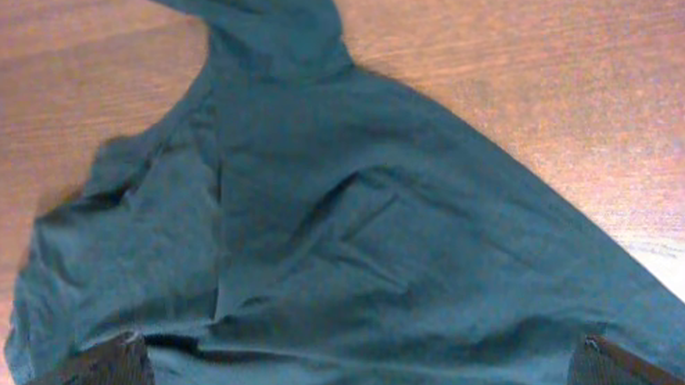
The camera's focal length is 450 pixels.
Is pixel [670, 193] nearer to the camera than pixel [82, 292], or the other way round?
pixel [670, 193]
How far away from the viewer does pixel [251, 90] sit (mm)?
454
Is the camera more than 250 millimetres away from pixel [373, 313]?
Yes
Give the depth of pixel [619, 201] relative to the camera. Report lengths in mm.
371
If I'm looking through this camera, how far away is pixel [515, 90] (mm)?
389
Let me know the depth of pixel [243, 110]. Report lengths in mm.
457
